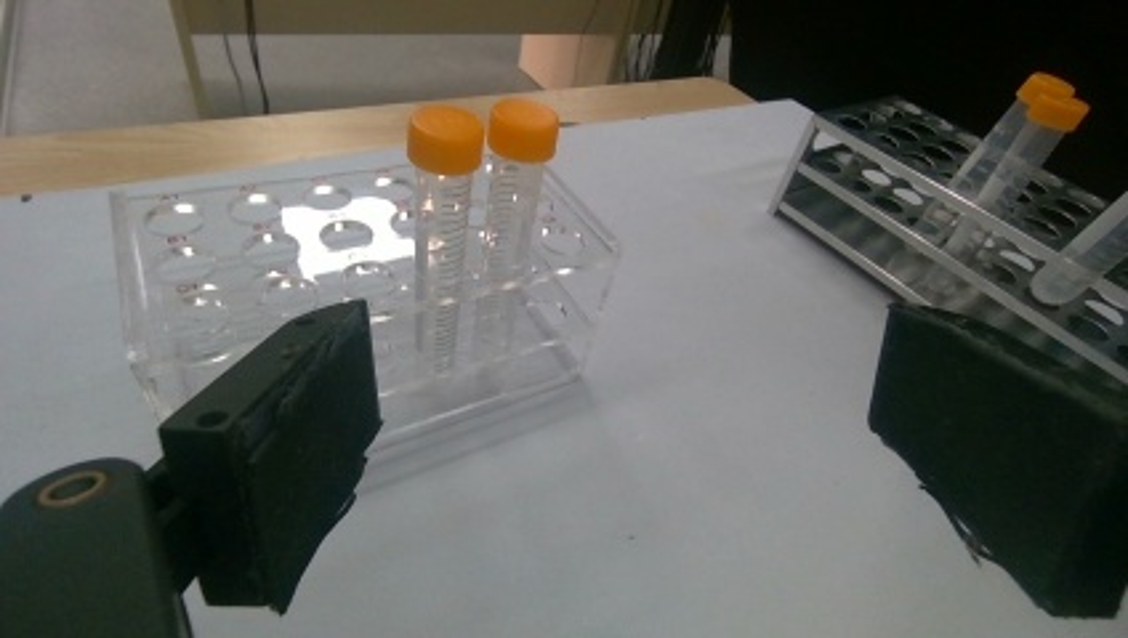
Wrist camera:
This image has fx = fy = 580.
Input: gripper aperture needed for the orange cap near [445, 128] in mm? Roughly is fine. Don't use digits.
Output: twenty millimetres
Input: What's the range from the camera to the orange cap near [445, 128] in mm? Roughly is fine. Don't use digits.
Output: one hundred fifty-five millimetres
